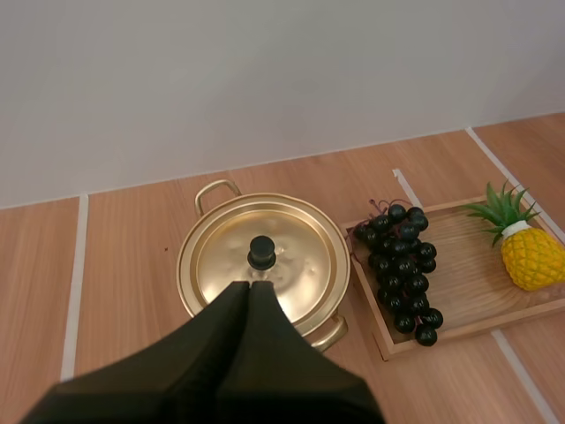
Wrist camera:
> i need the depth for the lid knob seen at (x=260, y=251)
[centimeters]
31.6 cm.
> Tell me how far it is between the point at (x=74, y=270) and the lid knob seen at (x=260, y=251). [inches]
Roughly 9.9 in.
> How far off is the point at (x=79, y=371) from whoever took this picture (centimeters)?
About 34.3 cm from the camera.
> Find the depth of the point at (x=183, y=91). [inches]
Around 15.4 in.
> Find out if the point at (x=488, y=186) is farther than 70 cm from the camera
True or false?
False
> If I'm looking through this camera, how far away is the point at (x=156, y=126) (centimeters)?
The point at (x=156, y=126) sits about 42.0 cm away.
